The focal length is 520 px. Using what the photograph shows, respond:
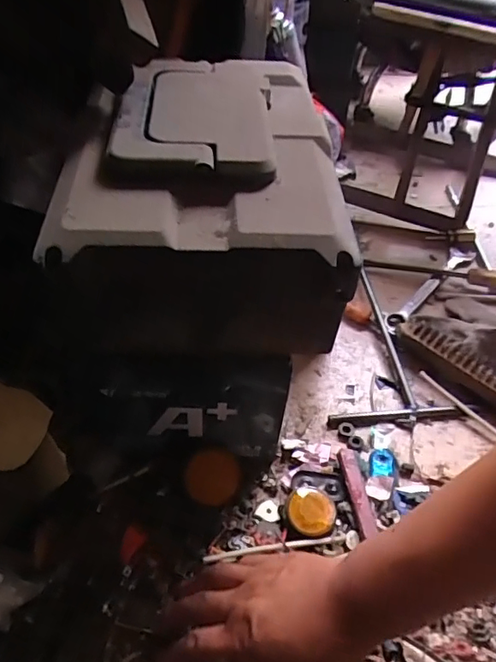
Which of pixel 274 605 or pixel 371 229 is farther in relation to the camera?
pixel 371 229

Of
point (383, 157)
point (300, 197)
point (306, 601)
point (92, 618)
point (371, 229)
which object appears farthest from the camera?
point (383, 157)

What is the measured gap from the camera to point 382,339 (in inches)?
25.97

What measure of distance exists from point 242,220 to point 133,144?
0.326ft

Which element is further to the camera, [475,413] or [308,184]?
[475,413]

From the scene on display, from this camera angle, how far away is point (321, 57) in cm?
103.9

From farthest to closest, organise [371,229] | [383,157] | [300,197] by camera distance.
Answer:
[383,157] → [371,229] → [300,197]

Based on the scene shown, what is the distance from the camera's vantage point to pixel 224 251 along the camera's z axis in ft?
1.069

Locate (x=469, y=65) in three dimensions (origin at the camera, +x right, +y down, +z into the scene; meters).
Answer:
(0.329, -0.395, 0.770)

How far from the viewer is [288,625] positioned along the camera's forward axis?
327 millimetres

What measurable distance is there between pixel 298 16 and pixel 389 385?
0.641 meters

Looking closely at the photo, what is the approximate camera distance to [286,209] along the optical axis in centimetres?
34.9

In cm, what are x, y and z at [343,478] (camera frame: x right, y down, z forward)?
(9.5, 14.6, 51.2)

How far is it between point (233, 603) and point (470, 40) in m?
0.704

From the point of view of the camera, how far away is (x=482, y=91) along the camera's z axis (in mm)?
889

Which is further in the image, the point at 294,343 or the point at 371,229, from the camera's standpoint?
the point at 371,229

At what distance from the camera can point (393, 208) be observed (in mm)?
821

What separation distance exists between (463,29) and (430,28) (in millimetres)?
41

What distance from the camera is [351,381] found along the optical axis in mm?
611

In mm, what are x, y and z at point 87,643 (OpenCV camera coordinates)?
(-125, 245, 404)

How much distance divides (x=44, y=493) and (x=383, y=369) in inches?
15.52

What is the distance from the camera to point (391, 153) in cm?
99.0

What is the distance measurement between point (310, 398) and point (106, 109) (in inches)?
14.14
